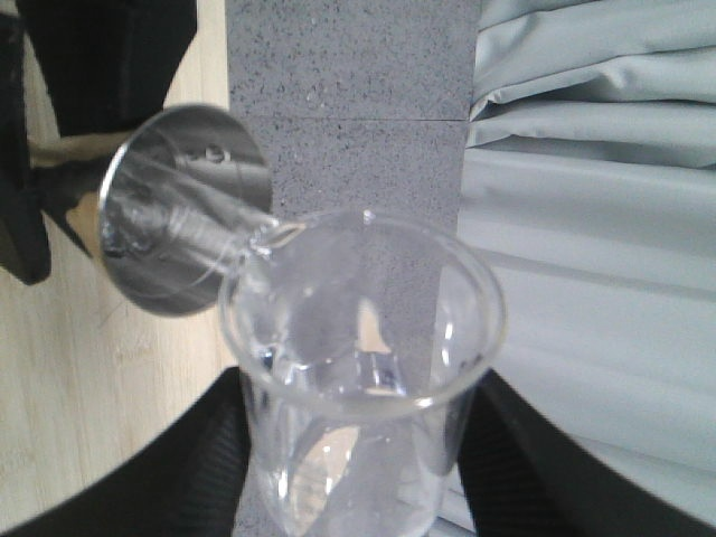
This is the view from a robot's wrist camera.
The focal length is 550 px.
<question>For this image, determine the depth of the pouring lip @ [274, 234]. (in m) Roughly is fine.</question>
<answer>0.13 meters.</answer>
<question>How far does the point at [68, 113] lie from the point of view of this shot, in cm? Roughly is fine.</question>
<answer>15 centimeters.</answer>
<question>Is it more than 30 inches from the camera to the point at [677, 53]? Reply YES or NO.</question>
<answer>NO.</answer>
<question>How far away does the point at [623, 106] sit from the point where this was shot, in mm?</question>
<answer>469 millimeters.</answer>
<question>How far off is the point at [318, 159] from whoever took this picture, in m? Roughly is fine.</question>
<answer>0.38 meters.</answer>
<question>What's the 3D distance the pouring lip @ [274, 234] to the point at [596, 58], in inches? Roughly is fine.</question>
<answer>17 inches.</answer>
